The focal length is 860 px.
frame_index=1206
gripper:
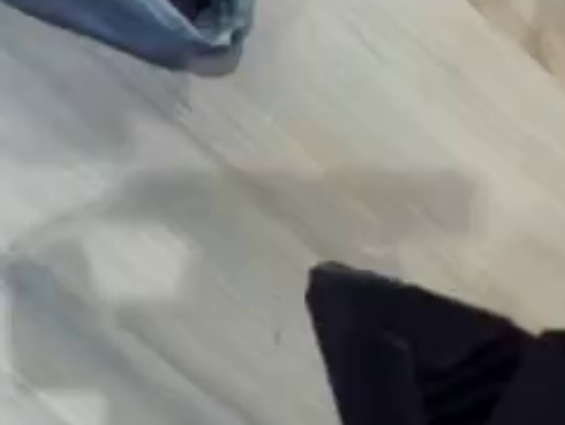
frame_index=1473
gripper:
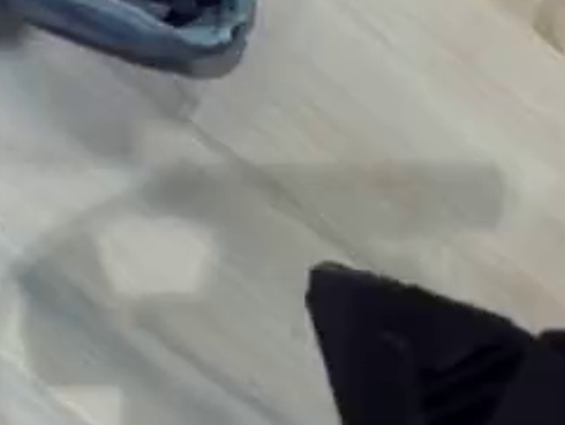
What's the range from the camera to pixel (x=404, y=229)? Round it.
17 in.
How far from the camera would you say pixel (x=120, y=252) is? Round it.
16 in.
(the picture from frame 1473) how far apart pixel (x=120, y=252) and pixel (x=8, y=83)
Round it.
4 in.
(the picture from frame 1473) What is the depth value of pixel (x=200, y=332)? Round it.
17 in.
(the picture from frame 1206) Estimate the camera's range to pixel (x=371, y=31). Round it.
17 in.
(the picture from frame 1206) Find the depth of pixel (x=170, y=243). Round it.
17 in.
